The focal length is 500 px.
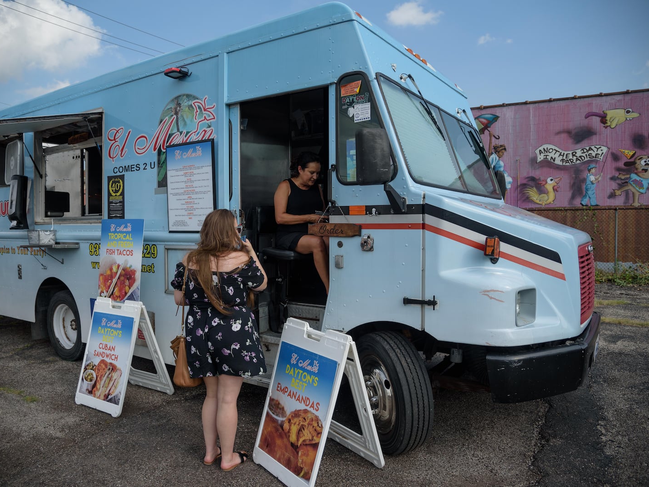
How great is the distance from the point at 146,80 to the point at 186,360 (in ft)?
10.3

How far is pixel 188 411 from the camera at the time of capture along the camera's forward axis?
437cm

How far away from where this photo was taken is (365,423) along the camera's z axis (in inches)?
128

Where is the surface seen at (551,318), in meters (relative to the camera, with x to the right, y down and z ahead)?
(1.45, 0.48, 3.21)

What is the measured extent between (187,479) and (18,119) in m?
4.12

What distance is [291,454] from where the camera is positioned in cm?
310

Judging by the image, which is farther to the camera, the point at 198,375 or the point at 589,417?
the point at 589,417

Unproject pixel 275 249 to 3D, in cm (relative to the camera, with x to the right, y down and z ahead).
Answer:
(-44, 5, 443)

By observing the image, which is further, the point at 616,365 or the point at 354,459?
the point at 616,365

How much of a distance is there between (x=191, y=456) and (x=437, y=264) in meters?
2.18

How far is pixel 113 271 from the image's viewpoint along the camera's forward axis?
503 centimetres

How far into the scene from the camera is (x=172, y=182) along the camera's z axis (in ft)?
15.4

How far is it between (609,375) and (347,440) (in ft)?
10.7

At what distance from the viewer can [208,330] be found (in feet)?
10.4

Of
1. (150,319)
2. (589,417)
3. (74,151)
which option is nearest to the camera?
(589,417)

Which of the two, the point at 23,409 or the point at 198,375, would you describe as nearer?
the point at 198,375

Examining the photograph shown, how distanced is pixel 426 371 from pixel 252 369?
3.79 ft

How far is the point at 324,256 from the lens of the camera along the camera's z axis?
13.3 ft

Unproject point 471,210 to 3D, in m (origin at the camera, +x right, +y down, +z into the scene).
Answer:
(0.95, -0.22, 3.25)

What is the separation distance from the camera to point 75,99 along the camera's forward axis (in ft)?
19.0

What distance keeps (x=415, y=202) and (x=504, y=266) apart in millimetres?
706

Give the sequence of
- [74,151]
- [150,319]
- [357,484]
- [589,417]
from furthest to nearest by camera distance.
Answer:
[74,151] > [150,319] > [589,417] > [357,484]

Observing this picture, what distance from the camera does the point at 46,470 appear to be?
3.32 metres
